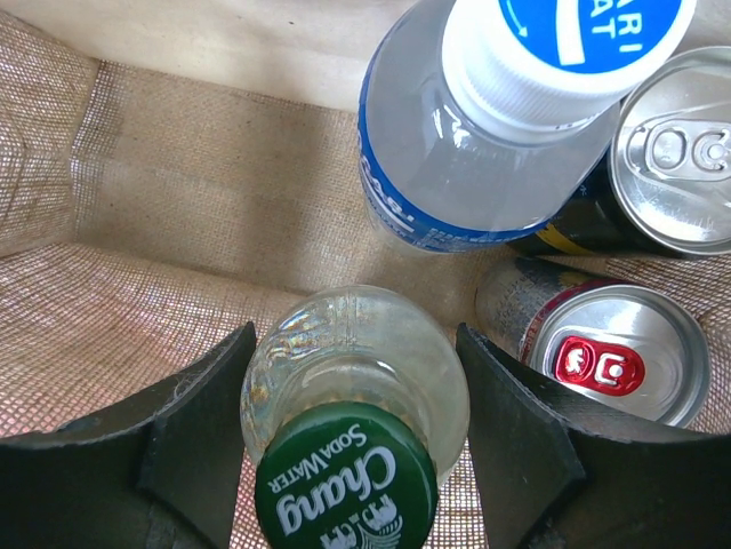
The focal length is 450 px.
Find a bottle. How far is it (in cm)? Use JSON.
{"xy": [356, 397], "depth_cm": 9.0}
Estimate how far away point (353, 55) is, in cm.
19.2
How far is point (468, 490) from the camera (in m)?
0.155
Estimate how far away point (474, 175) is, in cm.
9.5
